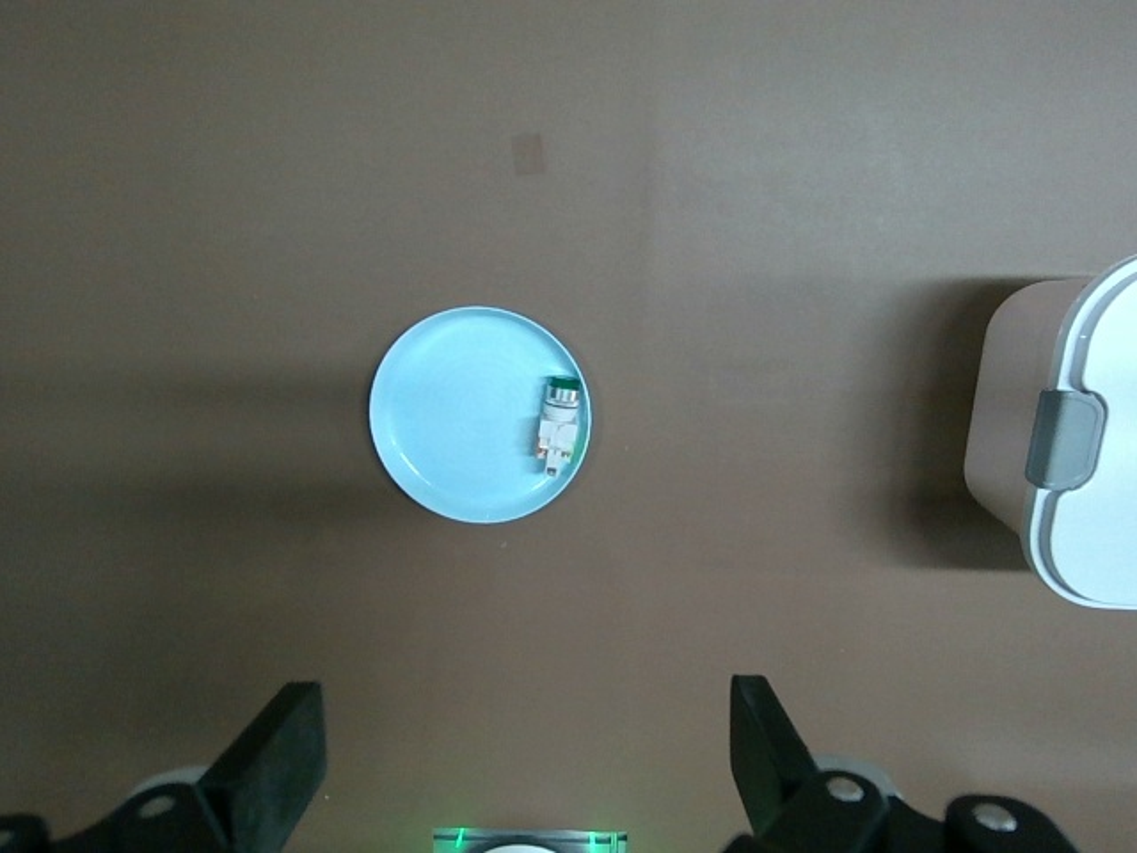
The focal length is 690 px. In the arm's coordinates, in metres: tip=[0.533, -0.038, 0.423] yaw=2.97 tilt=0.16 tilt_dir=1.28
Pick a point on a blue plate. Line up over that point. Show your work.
Blue plate: pixel (459, 382)
Where the gripper would land: (571, 385)
Error right in the picture ≈ -0.095 m
Error up in the picture ≈ 0.000 m
Picture right, in the arm's axes = (cos(yaw), sin(yaw)) = (cos(2.97), sin(2.97)) = (-0.985, 0.171)
Picture up, in the arm's axes = (-sin(yaw), cos(yaw)) = (-0.171, -0.985)
Move = error right × picture right + error up × picture up = -0.095 × (-0.985, 0.171) + 0.000 × (-0.171, -0.985) = (0.094, -0.016) m
Goal = tip + move = (0.533, -0.038) + (0.094, -0.016) = (0.627, -0.054) m
Distance to move = √(0.094² + (-0.016)²) = 0.095 m
Already lined up (within 0.02 m)? 0.095 ≥ 0.02, so no
